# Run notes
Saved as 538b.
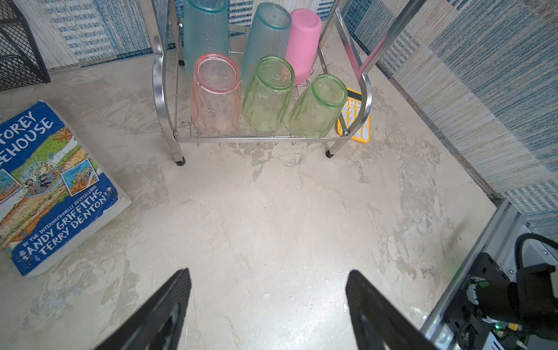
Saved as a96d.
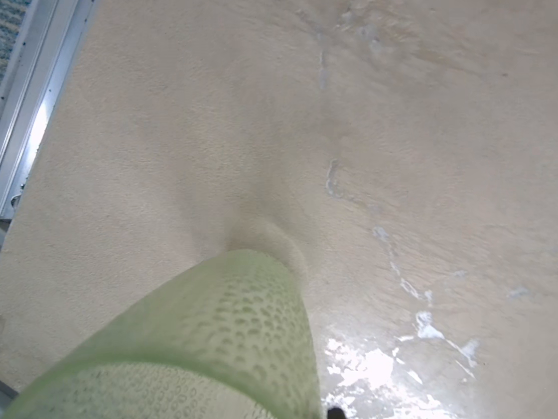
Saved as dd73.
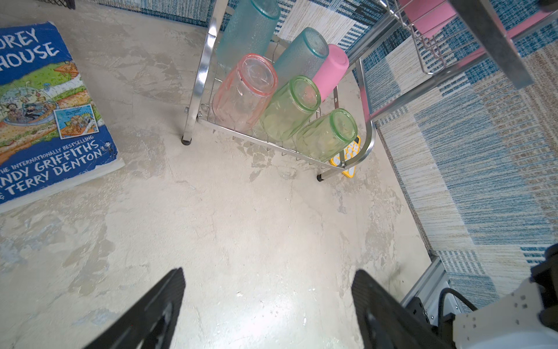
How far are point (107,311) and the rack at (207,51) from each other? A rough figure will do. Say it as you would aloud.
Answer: Three hundred sixteen millimetres
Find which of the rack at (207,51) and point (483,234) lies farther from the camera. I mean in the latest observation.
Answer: Point (483,234)
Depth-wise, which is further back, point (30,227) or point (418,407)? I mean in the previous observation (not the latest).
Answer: Point (30,227)
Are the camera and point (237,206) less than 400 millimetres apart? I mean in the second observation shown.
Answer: Yes
